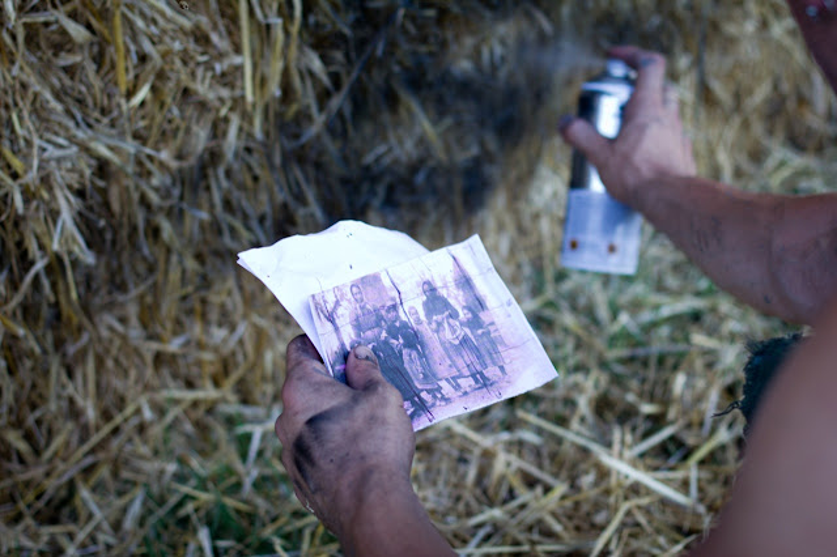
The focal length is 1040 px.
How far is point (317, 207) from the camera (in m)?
0.939
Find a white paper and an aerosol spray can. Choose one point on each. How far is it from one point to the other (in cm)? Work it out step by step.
White paper: at (408, 315), depth ~ 72.6 cm
Aerosol spray can: at (587, 195), depth ~ 94.5 cm
Gap in the image plane ~ 19.0 cm
Depth gap = 94.5 - 72.6 = 21.9 cm
Total distance = sqrt(gap in the image plane**2 + depth gap**2) = sqrt(19.0**2 + 21.9**2) = 29.0 cm
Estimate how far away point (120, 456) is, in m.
0.945
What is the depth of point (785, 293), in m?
0.780
